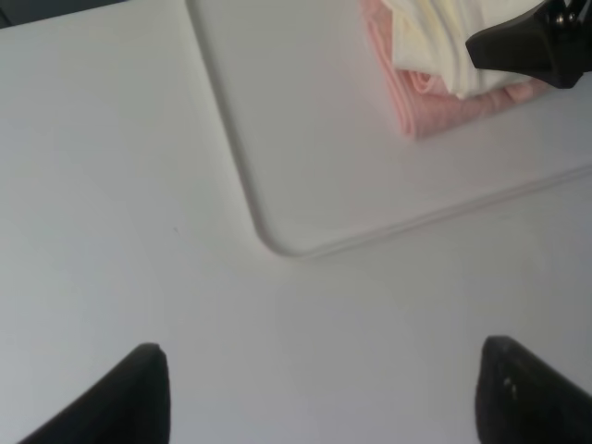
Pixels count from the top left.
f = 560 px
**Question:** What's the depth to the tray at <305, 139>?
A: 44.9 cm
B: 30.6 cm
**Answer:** A: 44.9 cm

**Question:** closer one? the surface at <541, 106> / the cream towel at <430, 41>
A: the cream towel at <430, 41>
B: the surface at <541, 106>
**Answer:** A: the cream towel at <430, 41>

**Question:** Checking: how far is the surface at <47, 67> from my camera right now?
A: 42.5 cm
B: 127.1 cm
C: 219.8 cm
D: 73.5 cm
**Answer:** A: 42.5 cm

